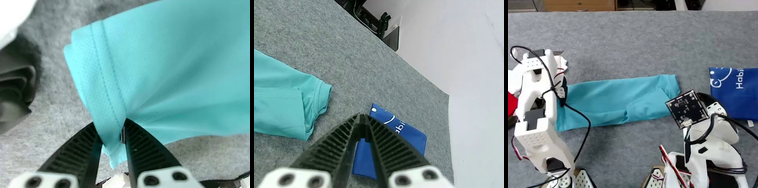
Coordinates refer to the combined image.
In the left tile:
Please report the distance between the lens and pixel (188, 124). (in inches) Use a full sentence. In camera coordinates, pixel (188, 124) has a depth of 6.8 in.
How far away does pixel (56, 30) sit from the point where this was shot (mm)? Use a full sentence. The depth of pixel (56, 30) is 119 mm.
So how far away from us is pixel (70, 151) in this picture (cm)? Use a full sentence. Pixel (70, 151) sits 9.4 cm from the camera.
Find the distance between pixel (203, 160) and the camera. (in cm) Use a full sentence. The range from the camera to pixel (203, 160) is 25.7 cm.
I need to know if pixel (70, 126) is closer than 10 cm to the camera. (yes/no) No
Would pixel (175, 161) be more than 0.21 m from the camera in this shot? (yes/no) No
